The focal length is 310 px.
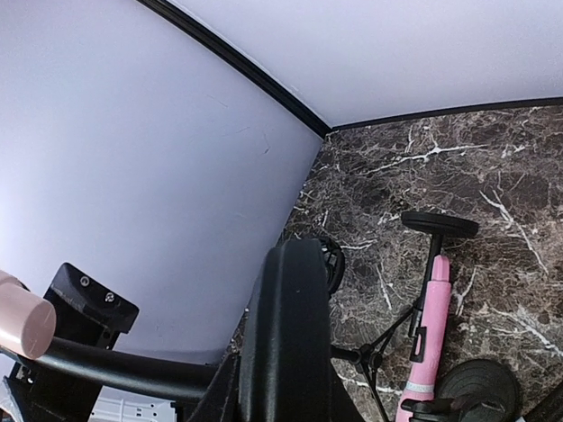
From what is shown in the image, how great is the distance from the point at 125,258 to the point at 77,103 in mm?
352

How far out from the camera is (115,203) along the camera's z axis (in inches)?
23.31

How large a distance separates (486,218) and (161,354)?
2.416 ft

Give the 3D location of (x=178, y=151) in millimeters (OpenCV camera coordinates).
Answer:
(-231, -134, 661)

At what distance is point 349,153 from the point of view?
703 mm

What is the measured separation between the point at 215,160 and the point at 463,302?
0.589 meters

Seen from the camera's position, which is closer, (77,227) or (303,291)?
(303,291)

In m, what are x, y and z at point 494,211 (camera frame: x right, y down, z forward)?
(0.311, 0.000, 0.377)

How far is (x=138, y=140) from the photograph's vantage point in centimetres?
60.9

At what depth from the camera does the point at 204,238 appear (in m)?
0.708

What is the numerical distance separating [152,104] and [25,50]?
1.098 feet

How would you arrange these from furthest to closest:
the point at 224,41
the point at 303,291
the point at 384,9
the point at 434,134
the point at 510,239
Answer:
the point at 224,41 → the point at 434,134 → the point at 384,9 → the point at 510,239 → the point at 303,291

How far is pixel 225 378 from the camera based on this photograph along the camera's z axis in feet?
0.252

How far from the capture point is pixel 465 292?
362 mm

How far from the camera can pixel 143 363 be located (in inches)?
3.96

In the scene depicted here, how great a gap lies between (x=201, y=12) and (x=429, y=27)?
48.9 centimetres

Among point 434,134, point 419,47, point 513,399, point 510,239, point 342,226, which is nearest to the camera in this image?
point 513,399

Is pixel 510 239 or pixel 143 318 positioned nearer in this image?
pixel 510 239

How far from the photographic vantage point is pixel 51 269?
1.702 feet

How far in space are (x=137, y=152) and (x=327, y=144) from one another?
1.546 feet

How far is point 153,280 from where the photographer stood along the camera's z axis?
647 millimetres

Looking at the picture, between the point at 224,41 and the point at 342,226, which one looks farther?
the point at 224,41

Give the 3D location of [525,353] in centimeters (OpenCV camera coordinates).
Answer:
(29.0, 16.8, 26.0)
